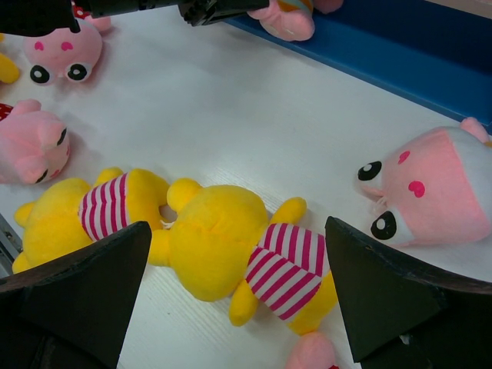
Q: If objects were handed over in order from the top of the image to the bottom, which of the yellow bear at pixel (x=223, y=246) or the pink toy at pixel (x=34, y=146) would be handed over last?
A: The yellow bear
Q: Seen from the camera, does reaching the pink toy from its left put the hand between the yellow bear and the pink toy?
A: No
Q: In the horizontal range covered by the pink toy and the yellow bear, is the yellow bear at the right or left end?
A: Right
